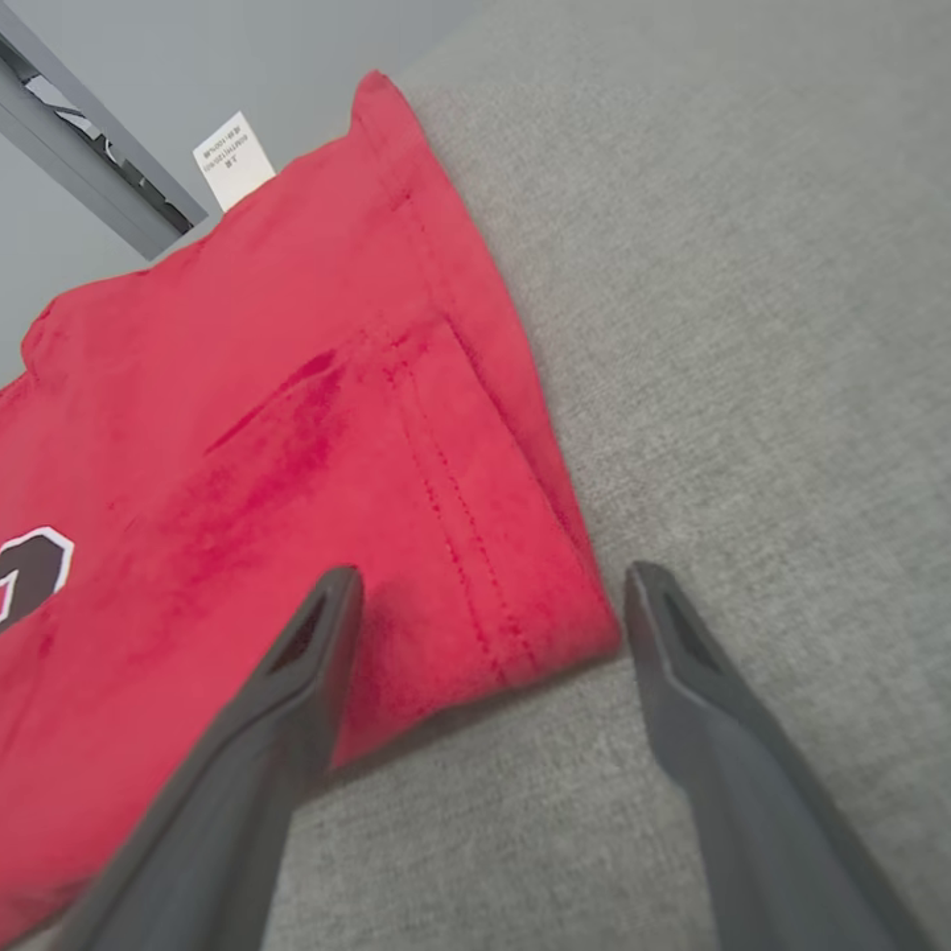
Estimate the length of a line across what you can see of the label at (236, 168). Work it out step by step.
True size ≈ 2.6 cm
Edges: (215, 132), (250, 191)
Size in the image = √((250 - 215)² + (191 - 132)²) = 69 px
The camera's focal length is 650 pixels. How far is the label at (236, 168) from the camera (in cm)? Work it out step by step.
Depth = focal length · true size / size in the image = 650 · 2.6 / 69 = 24.5 cm
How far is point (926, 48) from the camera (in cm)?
12.1
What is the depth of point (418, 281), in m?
0.156
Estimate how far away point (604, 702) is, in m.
0.092
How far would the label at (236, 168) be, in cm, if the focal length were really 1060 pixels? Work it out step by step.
Depth = focal length · true size / size in the image = 1060 · 2.6 / 69 = 39.9 cm
